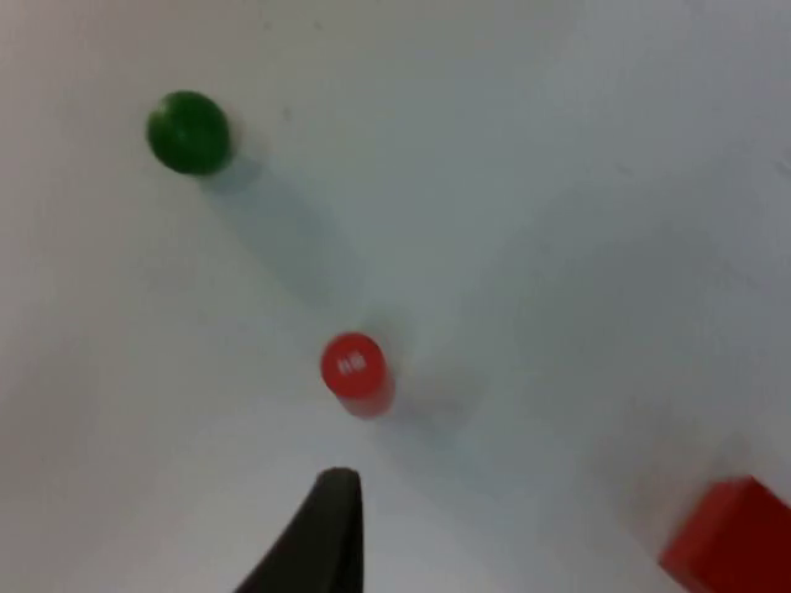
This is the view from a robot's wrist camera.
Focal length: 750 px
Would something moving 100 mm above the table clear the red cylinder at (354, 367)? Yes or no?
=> yes
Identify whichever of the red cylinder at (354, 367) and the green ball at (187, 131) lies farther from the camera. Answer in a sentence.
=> My answer is the green ball.
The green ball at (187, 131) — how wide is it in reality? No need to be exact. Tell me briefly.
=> 41 mm or so.
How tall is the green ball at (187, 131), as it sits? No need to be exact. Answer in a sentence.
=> I'd say 44 mm.
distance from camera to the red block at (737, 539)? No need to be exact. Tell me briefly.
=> 311 mm from the camera.
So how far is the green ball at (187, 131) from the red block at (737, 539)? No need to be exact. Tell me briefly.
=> Roughly 317 mm in a straight line.
